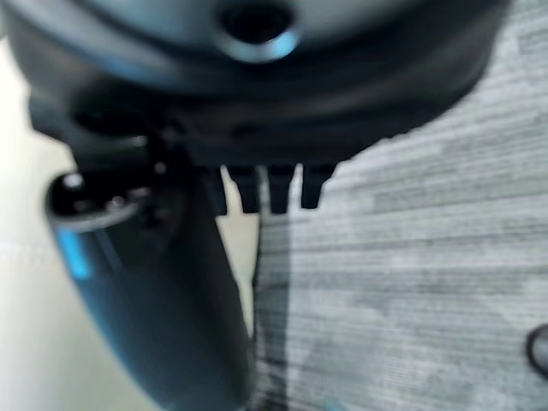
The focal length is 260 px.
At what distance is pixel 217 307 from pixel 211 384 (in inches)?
0.81

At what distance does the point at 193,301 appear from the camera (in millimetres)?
60

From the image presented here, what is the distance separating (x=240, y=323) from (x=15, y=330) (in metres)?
0.189

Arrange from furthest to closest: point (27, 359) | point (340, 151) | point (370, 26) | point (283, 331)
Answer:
1. point (283, 331)
2. point (27, 359)
3. point (340, 151)
4. point (370, 26)

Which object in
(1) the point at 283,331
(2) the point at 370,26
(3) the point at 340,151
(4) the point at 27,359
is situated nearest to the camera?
(2) the point at 370,26

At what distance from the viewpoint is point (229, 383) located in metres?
0.069

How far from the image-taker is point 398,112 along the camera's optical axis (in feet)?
0.167

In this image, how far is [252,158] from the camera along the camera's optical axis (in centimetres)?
6.2

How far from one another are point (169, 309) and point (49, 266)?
187 millimetres

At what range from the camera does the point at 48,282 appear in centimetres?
18.3

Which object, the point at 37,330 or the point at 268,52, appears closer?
the point at 268,52

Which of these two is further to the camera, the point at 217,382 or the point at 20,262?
the point at 20,262

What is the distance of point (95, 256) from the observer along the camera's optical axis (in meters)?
0.050

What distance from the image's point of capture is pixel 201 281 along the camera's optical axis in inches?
2.42

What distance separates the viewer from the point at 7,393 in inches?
6.22

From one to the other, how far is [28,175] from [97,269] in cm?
20.0

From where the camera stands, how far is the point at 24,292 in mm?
174

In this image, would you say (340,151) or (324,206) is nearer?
(340,151)

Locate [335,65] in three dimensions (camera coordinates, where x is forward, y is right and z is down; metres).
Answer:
(0.045, 0.011, -0.026)

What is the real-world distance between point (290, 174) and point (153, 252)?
7.4 centimetres

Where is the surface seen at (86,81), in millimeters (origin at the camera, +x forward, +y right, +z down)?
(44, -32, -23)

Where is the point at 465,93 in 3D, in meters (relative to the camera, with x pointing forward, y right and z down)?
(0.056, 0.041, -0.026)

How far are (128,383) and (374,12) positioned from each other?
0.274m
